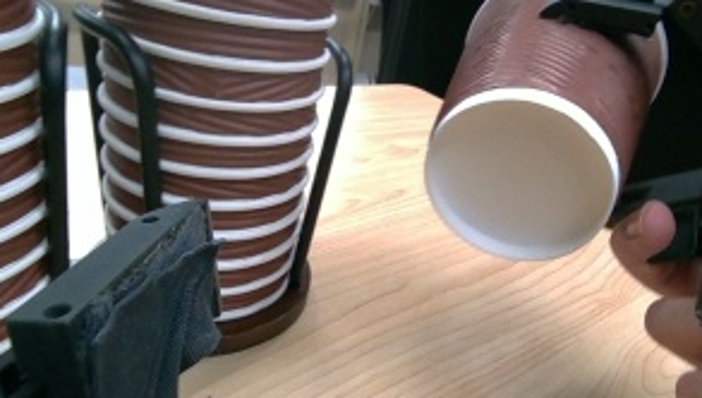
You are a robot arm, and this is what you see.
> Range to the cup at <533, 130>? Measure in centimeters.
15
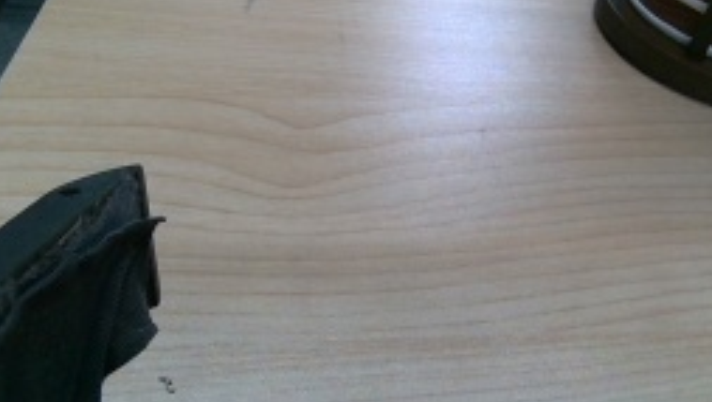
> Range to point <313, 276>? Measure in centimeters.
15
